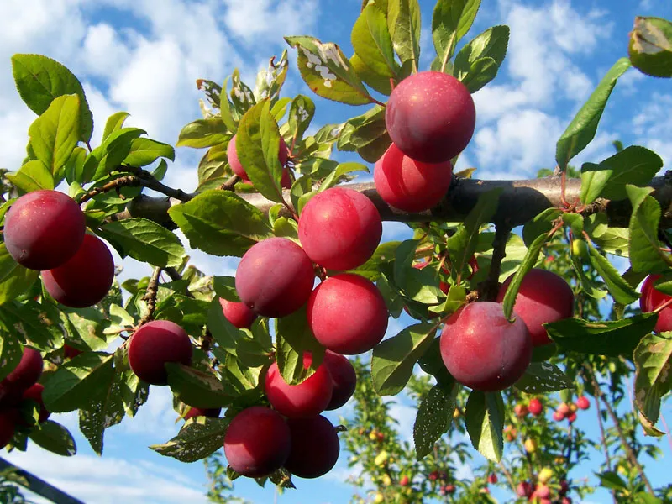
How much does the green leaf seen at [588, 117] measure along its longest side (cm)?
5.5
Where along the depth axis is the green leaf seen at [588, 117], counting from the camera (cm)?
35.8
